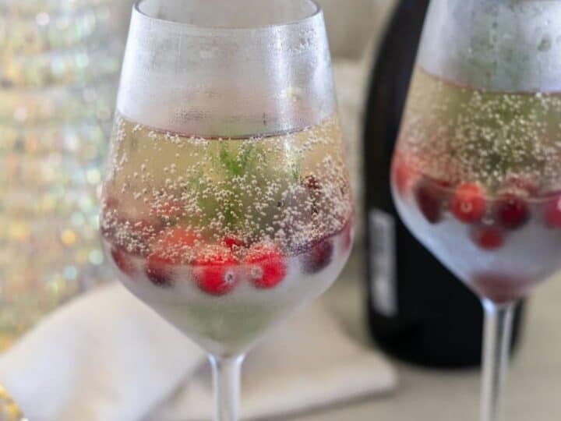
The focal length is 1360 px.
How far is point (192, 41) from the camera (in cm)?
45.5
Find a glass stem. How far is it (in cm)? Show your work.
Pixel: (226, 386)
Edges: (226, 420), (227, 357)
Span in the image = √((227 − 226)² + (420 − 357)²) = 63 px
True span ≈ 2.4 cm
Distance = focal length × true span ÷ span in the image = 1360 × 2.4 ÷ 63 = 51.8 cm
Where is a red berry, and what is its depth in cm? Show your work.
Pixel: (216, 270)
Edges: (213, 246), (219, 295)
Span in the image = √((219 − 213)² + (295 − 246)²) = 49 px
True span ≈ 1.7 cm
Distance = focal length × true span ÷ span in the image = 1360 × 1.7 ÷ 49 = 47.2 cm
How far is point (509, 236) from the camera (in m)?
0.533
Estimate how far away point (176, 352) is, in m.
0.648
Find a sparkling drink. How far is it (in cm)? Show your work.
Pixel: (227, 226)
Edges: (100, 224), (351, 226)
Span in the image = √((351 − 100)² + (226 − 224)²) = 251 px
True span ≈ 8.6 cm
Distance = focal length × true span ÷ span in the image = 1360 × 8.6 ÷ 251 = 46.6 cm
